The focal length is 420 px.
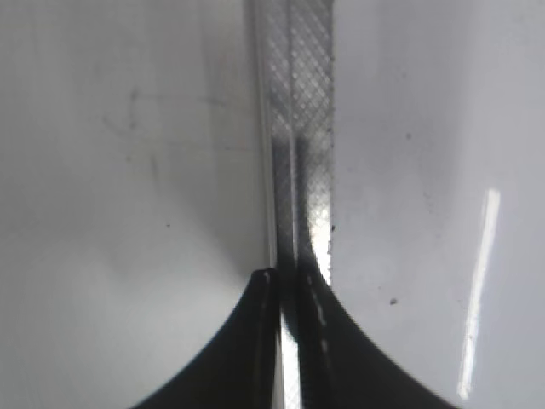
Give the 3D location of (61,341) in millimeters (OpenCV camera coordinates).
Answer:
(-64, 46, 129)

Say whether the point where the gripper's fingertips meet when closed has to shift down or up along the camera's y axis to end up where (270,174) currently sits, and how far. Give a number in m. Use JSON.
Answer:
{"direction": "up", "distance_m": 0.036}

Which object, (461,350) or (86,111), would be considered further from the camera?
(461,350)

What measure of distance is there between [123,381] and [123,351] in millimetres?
12

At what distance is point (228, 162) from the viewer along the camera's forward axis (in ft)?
0.382

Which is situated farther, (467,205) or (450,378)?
(450,378)

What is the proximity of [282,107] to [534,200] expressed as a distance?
83 mm

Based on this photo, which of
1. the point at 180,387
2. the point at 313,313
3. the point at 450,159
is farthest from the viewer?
the point at 450,159

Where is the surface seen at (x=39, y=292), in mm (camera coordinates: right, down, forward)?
(-67, 30, 122)

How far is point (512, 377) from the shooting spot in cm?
15.3

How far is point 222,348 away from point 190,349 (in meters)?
0.063

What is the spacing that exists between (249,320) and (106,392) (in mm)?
79

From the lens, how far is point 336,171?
0.383 ft

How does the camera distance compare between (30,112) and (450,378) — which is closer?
(30,112)

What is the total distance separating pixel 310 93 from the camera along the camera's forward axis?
10.8 cm

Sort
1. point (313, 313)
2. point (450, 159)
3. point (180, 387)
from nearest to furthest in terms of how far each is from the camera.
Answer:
point (180, 387) → point (313, 313) → point (450, 159)

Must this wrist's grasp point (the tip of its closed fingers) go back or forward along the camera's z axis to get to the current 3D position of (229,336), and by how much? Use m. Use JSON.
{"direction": "back", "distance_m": 0.037}

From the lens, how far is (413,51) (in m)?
0.108

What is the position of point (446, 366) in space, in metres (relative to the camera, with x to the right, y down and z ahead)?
(0.060, 0.061, 0.147)

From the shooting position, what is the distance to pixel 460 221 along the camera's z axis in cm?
12.6

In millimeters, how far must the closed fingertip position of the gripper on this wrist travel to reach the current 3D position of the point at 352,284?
24

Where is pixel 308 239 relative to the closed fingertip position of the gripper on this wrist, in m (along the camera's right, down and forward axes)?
(0.008, -0.018, 0.000)

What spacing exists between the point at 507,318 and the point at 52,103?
15.3 cm

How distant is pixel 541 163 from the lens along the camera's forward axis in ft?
0.404

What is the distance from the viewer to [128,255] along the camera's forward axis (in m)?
0.122

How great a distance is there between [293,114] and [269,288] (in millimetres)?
45

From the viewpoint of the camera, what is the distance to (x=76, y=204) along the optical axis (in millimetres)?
115
